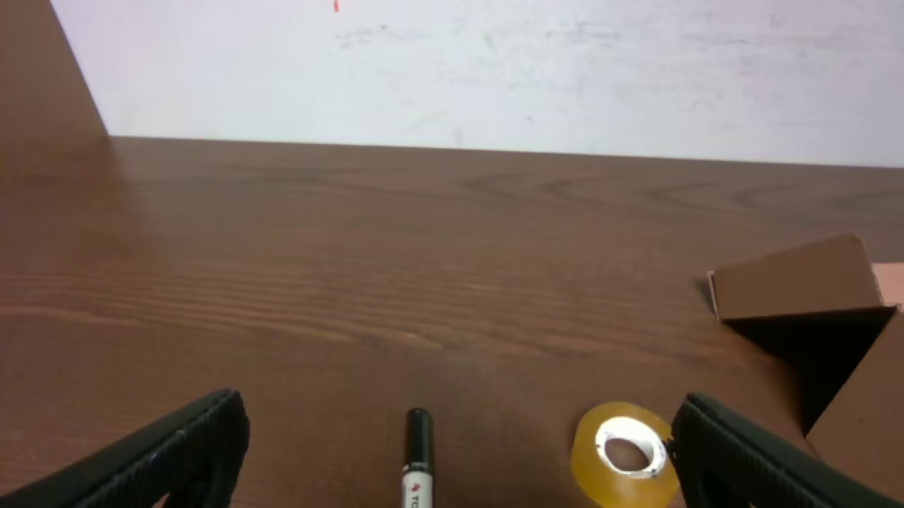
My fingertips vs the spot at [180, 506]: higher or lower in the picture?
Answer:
In the picture, the fingertips appear higher than the spot at [180, 506].
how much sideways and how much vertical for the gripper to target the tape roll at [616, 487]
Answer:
Roughly 0.079 m to the right and 0.127 m down.
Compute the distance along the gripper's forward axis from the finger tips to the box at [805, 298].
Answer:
About 0.150 m.
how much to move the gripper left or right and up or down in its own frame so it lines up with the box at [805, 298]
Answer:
Aligning the claw with the box at [805, 298] in the gripper frame takes 0.199 m to the right and 0.063 m down.
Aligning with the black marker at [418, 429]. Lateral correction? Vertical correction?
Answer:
You'd go 0.020 m to the left and 0.125 m down.
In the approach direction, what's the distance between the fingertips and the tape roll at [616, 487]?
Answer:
About 0.079 m.
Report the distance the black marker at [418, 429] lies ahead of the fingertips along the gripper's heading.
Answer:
0.113 m or so.
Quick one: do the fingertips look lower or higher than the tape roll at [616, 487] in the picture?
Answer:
The fingertips are higher in the picture.
